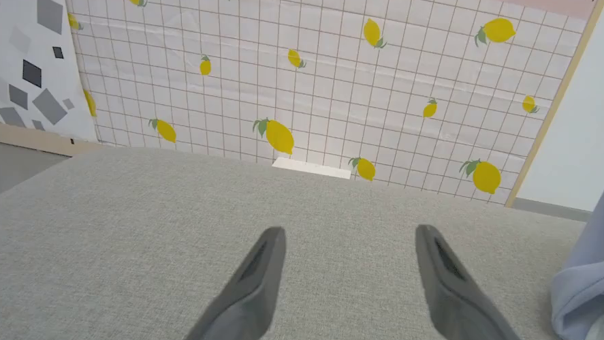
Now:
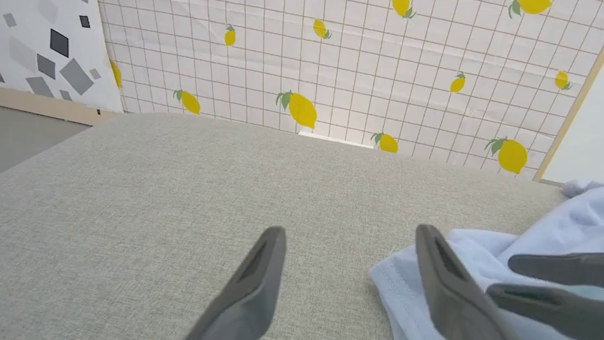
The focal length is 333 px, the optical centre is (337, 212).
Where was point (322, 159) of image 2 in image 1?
[291, 193]
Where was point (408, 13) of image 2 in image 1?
[379, 43]
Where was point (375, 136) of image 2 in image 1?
[352, 161]
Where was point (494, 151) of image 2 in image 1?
[468, 173]
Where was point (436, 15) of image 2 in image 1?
[406, 44]
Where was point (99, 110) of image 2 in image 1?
[72, 140]
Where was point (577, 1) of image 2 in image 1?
[539, 29]
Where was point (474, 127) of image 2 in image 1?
[448, 150]
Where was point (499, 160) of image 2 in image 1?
[474, 181]
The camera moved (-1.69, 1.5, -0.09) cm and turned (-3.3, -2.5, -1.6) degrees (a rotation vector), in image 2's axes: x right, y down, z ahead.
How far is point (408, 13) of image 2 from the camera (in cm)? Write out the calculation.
In image 1: (379, 43)
Lens distortion: small
Corrected for the turn = (379, 43) rotated by (3.3, 2.5, 1.6) degrees = (401, 18)
Parallax in x = 401 - 408 = -7 px, too small to triangulate
Depth ≈ 75.2 cm
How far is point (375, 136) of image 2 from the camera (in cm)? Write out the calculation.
In image 1: (352, 161)
Lens distortion: small
Corrected for the turn = (352, 161) rotated by (3.3, 2.5, 1.6) degrees = (369, 142)
Parallax in x = 369 - 375 = -6 px, too small to triangulate
Depth ≈ 93.3 cm
